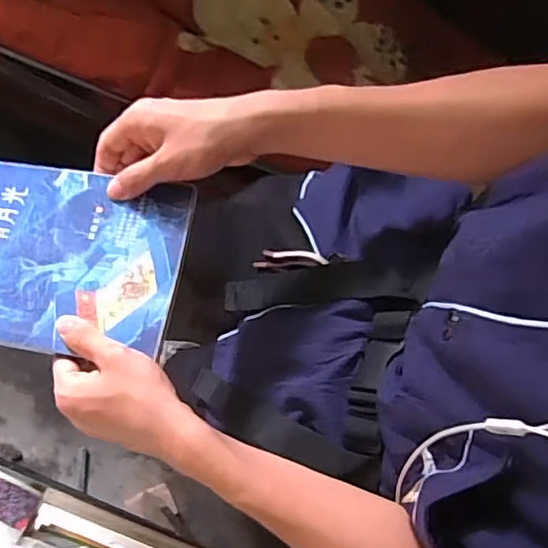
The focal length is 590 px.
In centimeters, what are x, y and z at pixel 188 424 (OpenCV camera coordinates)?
(-5.9, 10.4, 37.9)

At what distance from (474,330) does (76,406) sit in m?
0.261

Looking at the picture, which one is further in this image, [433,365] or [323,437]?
[323,437]

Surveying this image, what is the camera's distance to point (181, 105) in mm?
456

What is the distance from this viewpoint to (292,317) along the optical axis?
0.519 metres

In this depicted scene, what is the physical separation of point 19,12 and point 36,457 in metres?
0.830

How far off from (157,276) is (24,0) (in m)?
0.755

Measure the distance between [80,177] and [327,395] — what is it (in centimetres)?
26.4

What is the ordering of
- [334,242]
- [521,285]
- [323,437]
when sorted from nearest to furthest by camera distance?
[521,285], [323,437], [334,242]

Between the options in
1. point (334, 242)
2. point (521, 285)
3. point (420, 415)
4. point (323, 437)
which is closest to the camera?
point (521, 285)

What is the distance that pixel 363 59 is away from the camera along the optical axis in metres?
1.132

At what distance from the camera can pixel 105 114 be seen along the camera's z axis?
1040 millimetres

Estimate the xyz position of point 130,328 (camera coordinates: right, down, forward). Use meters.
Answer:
(-0.109, 0.044, 0.427)

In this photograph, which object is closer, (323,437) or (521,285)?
(521,285)

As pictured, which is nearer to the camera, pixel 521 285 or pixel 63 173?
pixel 521 285

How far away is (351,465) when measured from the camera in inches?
16.64

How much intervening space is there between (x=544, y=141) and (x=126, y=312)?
30.8 cm

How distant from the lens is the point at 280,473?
1.283ft

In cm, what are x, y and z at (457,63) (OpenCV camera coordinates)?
(35.1, -39.5, 129.7)

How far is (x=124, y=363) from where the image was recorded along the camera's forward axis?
39.5cm

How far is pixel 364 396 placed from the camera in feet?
1.416

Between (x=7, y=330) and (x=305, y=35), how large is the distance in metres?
0.850

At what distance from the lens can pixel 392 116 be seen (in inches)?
16.96
